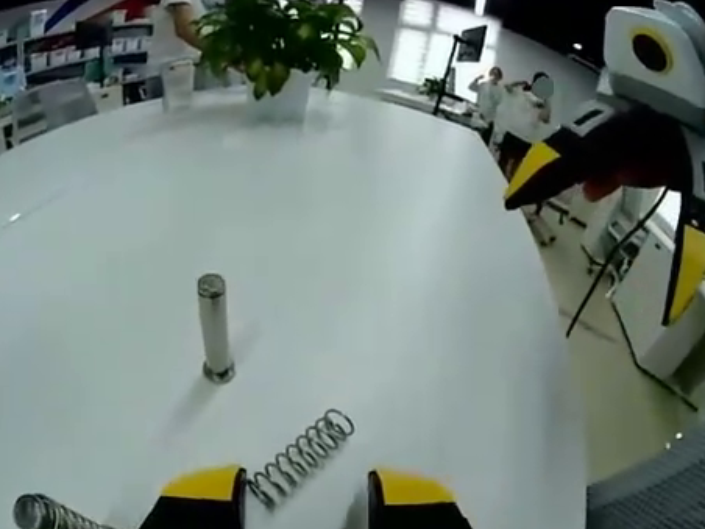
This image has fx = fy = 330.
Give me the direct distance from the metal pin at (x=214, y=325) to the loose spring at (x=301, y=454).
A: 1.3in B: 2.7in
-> B
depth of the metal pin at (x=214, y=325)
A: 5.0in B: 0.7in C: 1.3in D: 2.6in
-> A
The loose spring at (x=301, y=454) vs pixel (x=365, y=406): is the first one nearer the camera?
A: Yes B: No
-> A
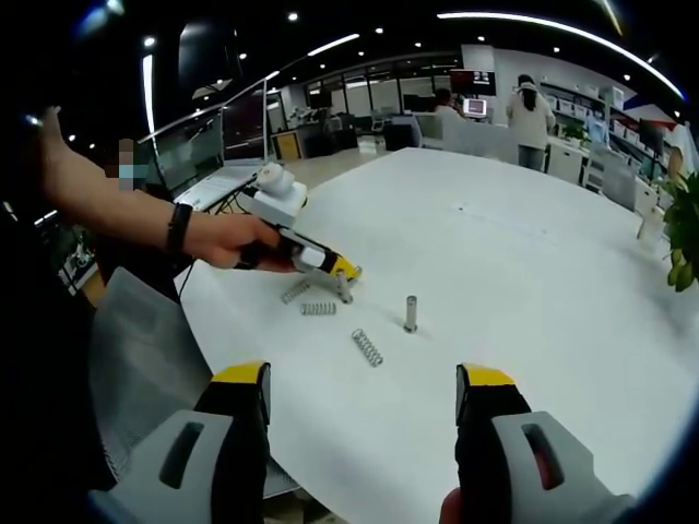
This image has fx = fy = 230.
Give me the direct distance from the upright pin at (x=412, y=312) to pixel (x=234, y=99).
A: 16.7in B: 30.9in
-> B
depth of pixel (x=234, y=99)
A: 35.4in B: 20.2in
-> B
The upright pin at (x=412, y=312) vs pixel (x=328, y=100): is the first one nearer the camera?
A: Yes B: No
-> A
